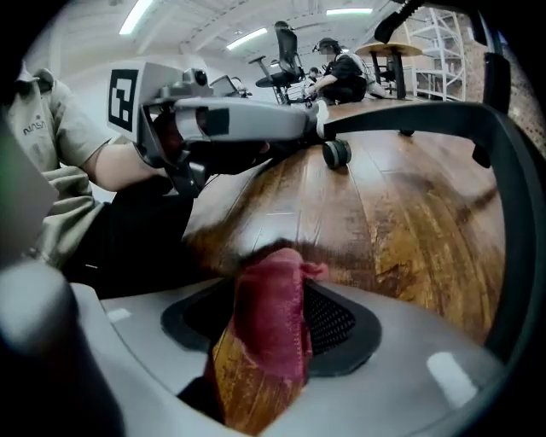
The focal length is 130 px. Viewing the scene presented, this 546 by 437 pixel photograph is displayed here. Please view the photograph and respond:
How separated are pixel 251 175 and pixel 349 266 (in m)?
0.368

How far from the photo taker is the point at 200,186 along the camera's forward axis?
0.438ft

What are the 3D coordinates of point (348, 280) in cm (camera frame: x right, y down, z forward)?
(9.2, 7.6, 12.9)

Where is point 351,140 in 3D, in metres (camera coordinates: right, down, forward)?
(0.274, -0.253, 0.354)

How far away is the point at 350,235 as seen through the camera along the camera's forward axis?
164 millimetres

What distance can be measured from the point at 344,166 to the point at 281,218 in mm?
199

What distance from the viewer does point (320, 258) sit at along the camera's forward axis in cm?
16.1

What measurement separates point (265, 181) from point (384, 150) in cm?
34.5

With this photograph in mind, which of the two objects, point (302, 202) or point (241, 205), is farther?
point (241, 205)

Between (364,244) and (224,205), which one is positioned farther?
(224,205)

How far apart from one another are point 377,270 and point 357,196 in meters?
0.131

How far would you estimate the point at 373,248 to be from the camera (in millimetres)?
139

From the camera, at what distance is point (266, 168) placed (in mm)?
404

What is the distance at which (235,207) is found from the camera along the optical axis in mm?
311

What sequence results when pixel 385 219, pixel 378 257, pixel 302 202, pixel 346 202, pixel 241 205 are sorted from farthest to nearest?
1. pixel 241 205
2. pixel 302 202
3. pixel 346 202
4. pixel 385 219
5. pixel 378 257

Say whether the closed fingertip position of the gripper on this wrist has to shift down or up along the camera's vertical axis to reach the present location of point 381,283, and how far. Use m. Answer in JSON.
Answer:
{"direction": "down", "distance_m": 0.024}

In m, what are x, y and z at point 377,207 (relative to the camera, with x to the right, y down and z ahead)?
(0.172, -0.013, 0.172)

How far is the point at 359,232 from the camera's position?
161 mm

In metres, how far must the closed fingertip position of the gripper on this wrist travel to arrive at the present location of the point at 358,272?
0.116

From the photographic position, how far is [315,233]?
0.617ft

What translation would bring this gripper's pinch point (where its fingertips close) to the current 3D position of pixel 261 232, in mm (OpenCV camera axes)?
(-9, -23, 122)

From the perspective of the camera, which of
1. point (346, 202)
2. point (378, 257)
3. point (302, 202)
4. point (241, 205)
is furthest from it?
point (241, 205)

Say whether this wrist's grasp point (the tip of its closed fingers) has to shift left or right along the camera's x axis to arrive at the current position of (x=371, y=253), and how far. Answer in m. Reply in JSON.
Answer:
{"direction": "right", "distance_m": 0.136}

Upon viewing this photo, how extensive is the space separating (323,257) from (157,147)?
219 millimetres

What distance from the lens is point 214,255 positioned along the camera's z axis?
0.755 ft

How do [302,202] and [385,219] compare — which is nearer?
[385,219]

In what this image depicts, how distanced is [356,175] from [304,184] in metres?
0.113
